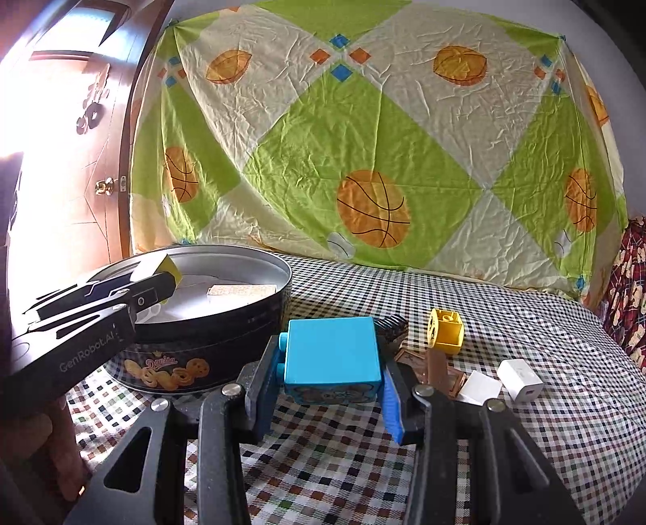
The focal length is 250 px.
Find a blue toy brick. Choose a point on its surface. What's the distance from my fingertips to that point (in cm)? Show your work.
Where the fingertips would meet: at (327, 346), depth ≈ 12.9 cm
Blue toy brick: at (333, 356), depth ≈ 9.6 cm
Forward = object depth - fingertip depth = 9.6 - 12.9 = -3.3 cm
Right of the fingertips ≈ 0.2 cm
Down from the fingertips ≈ -0.5 cm
Straight-line distance = √(forward² + right² + down²) = √((-3.3)² + 0.2² + (-0.5)²) = 3.3 cm
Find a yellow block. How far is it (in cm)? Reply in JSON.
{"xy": [445, 330], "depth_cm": 23.7}
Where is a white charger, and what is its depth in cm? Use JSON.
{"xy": [523, 385], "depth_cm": 16.0}
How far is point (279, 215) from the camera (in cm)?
55.8
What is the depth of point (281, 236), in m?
0.579
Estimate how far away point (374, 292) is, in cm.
41.3
